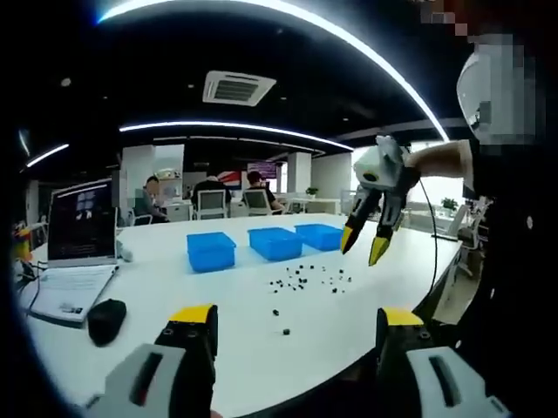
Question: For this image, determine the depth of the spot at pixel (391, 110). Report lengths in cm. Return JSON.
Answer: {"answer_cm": 256.4}

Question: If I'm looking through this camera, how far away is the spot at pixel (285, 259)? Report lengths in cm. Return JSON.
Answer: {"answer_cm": 48.5}

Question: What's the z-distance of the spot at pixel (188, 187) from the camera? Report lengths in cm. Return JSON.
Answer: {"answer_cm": 445.4}

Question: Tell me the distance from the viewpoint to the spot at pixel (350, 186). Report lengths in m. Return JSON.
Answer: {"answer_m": 4.943}

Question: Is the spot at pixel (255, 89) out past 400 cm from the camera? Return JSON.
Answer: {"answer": false}

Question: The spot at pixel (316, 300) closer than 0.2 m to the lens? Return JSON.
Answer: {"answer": false}

